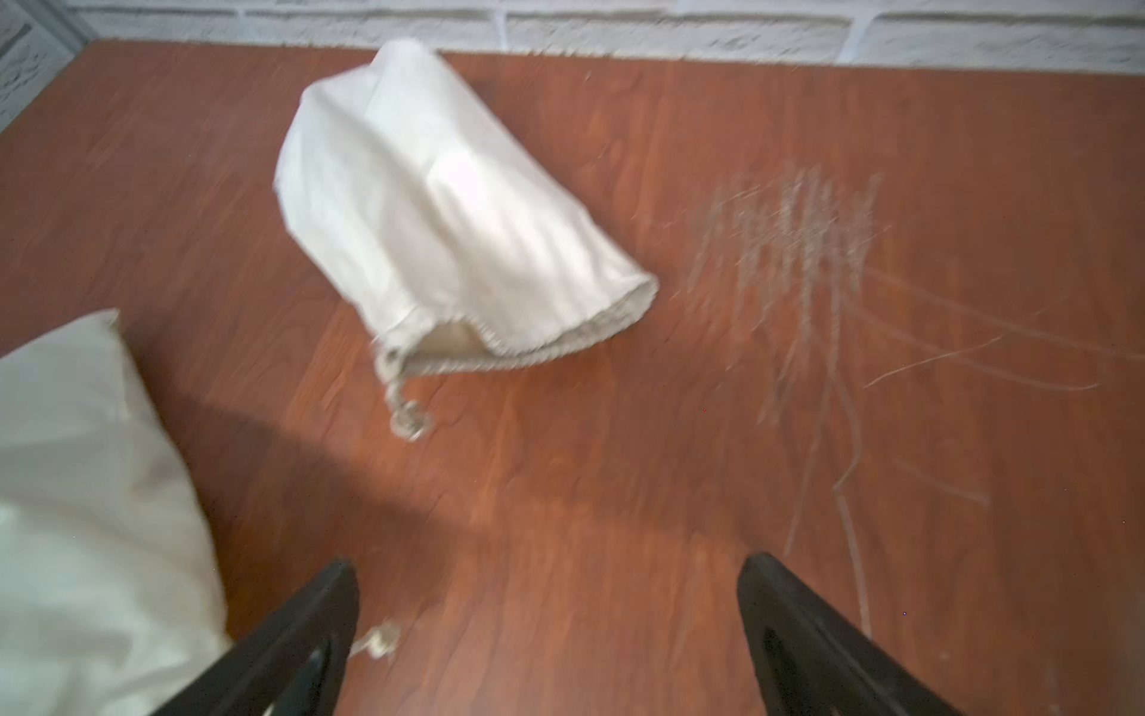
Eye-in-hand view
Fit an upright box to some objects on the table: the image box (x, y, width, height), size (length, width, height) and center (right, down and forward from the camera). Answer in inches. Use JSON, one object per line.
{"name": "white cloth drawstring bag", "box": [275, 40, 382, 400], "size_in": [9.9, 5.7, 4.2], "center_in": [-3.5, -3.4, 9.7]}

